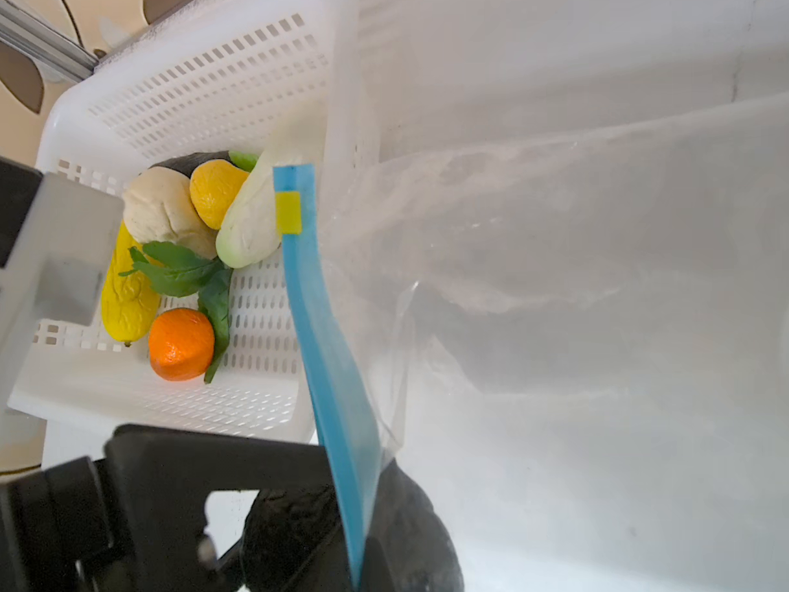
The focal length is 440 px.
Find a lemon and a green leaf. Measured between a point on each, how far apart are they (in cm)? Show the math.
Lemon: at (217, 179), depth ≈ 35.6 cm
Green leaf: at (212, 299), depth ≈ 36.9 cm
Difference across the image ≈ 9.1 cm
Depth difference = 36.9 - 35.6 = 1.3 cm
Distance = √(difference across the image² + depth difference²) = √(9.1² + 1.3²) = 9.2 cm
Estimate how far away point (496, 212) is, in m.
0.277
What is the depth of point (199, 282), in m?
0.370
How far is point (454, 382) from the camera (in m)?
0.274
